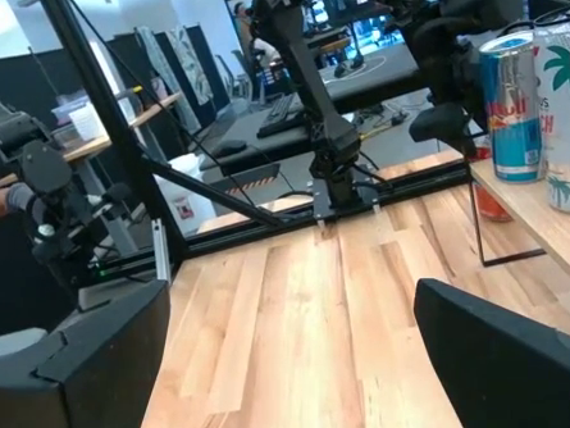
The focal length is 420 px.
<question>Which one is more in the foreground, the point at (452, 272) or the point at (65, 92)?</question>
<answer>It looks like the point at (452, 272) is nearer.</answer>
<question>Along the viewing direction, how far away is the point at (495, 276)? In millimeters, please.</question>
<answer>Looks like 535 millimeters.</answer>
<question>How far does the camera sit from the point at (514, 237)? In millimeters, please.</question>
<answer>591 millimeters.</answer>
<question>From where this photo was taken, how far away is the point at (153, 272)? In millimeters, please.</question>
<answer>I'd estimate 890 millimeters.</answer>
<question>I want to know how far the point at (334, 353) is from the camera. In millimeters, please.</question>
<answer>Around 505 millimeters.</answer>
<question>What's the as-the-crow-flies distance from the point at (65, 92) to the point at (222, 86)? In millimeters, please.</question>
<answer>Straight line: 2107 millimeters.</answer>
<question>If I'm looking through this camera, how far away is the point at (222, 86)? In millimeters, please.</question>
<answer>Looks like 5239 millimeters.</answer>
